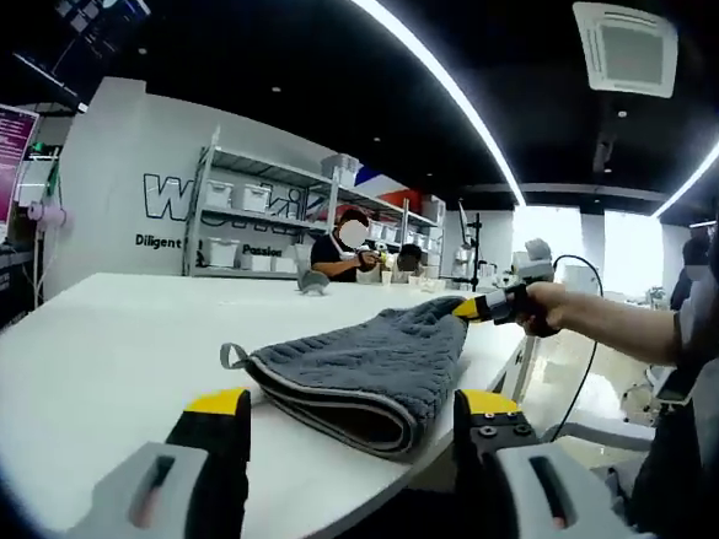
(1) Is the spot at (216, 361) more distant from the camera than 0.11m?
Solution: Yes.
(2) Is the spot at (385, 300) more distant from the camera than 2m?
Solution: No.
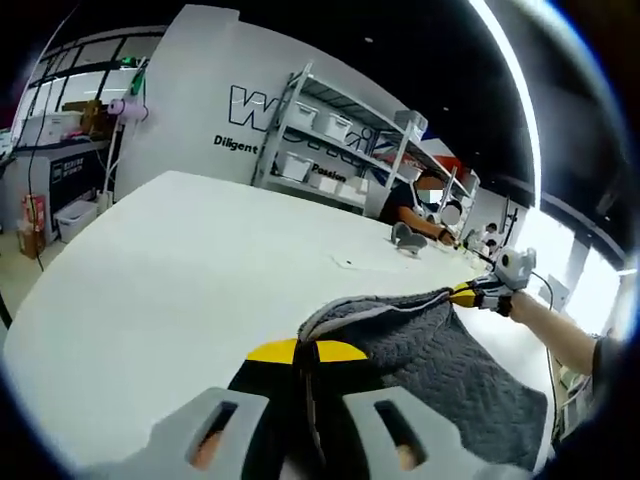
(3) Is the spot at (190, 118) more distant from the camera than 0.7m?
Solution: Yes.
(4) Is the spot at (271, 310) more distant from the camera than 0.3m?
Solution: No.
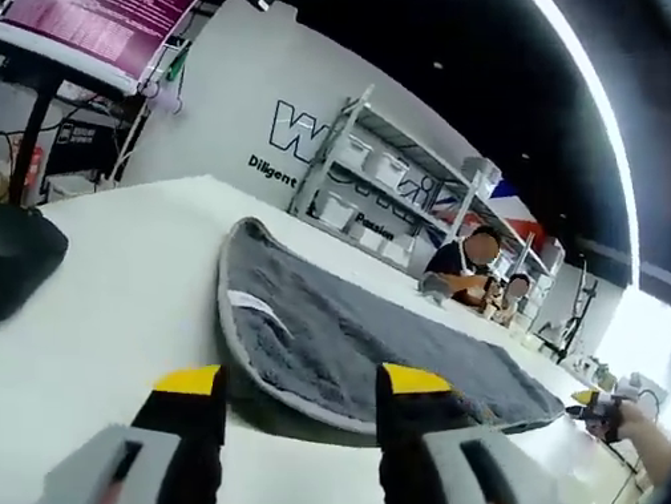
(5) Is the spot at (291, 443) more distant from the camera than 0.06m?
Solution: Yes.
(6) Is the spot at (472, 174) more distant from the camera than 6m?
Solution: No.
